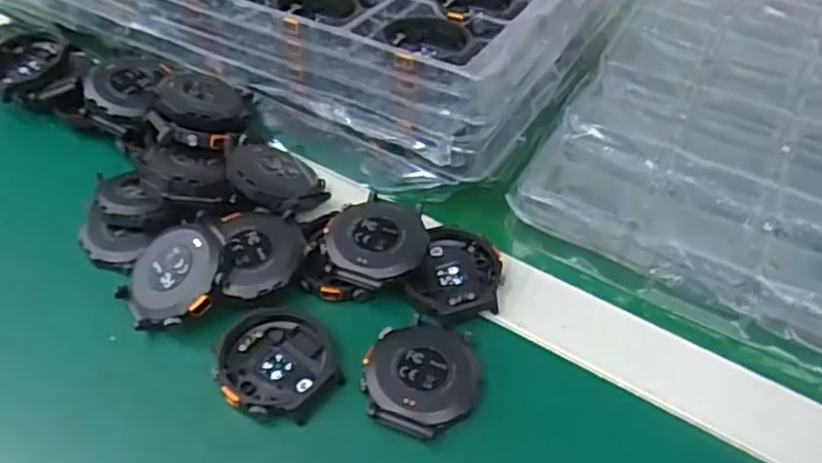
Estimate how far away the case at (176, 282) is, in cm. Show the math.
Edges: (117, 290), (212, 289)
Real size ≈ 4.4 cm
Size in pixels = √((212 - 117)² + (290 - 289)²) = 95 px
Focal length ≈ 680 px
Depth = focal length · real size / size in pixels = 680 · 4.4 / 95 = 31.5 cm
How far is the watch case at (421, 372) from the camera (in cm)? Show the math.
Edges: (360, 381), (482, 380)
Real size ≈ 5.2 cm
Size in pixels = √((482 - 360)² + (381 - 380)²) = 122 px
Depth = focal length · real size / size in pixels = 680 · 5.2 / 122 = 29.0 cm
